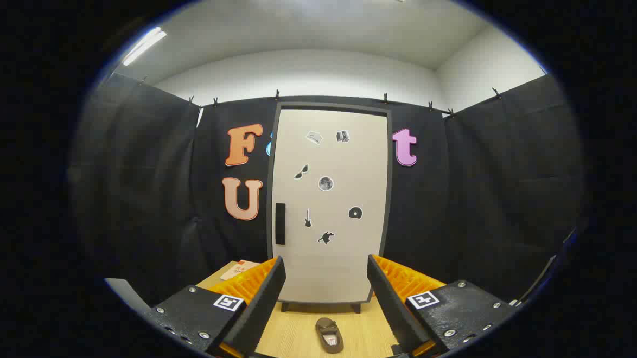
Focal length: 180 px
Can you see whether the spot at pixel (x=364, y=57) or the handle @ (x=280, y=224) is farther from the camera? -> the spot at pixel (x=364, y=57)
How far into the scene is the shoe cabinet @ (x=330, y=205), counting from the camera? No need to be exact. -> 50 cm
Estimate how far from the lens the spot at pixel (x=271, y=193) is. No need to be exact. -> 50 cm
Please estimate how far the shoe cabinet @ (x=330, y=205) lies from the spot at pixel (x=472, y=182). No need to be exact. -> 96 cm
